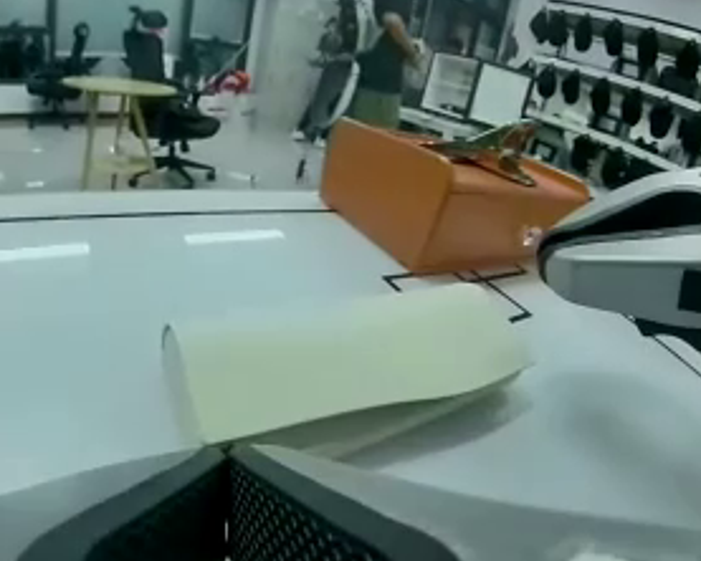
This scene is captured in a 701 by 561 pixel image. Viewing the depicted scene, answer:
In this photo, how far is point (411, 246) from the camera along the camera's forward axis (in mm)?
283

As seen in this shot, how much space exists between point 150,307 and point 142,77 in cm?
248.0

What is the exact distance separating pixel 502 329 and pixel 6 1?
5101mm

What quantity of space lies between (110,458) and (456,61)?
2.992 meters

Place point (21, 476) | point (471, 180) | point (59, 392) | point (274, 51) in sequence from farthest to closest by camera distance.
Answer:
1. point (274, 51)
2. point (471, 180)
3. point (59, 392)
4. point (21, 476)

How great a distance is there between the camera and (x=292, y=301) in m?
0.212

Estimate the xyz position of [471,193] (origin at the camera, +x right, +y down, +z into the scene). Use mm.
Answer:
(86, -59, 270)

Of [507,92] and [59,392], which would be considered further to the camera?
[507,92]

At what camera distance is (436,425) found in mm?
165

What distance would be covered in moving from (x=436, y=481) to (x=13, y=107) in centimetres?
493.2

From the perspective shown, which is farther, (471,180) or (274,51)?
(274,51)

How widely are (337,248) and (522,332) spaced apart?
13.9 centimetres

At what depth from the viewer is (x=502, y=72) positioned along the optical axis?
233.0 centimetres

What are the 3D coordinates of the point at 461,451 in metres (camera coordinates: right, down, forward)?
(0.048, 0.070, 0.158)

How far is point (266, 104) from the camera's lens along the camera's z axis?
14.304 ft

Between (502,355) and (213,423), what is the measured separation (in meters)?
0.135

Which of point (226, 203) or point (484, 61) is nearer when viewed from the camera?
point (226, 203)

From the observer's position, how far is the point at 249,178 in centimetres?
278.6

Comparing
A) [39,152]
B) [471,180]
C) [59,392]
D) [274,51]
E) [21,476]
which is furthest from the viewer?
[274,51]

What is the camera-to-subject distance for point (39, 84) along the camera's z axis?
2633mm

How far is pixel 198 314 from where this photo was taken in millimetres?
176

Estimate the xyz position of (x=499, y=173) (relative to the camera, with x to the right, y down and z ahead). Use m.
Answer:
(0.130, -0.088, 0.327)

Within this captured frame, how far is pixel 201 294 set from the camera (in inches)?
7.52
